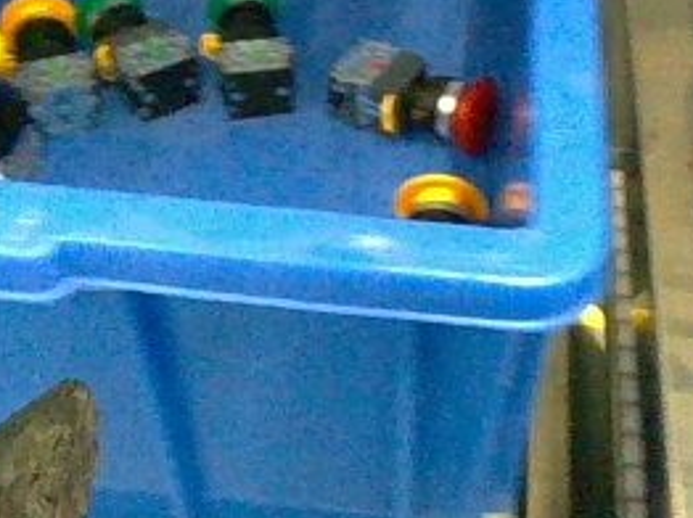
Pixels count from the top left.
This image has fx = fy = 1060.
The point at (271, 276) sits 9.1 in from the camera.
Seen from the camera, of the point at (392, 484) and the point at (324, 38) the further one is the point at (324, 38).
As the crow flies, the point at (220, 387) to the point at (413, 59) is 10.5 in.
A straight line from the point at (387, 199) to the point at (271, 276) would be 10.3 in long.
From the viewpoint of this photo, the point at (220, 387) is 11.4 in away.
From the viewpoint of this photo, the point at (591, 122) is 10.6 in away.
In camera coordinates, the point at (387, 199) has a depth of 19.2 in.
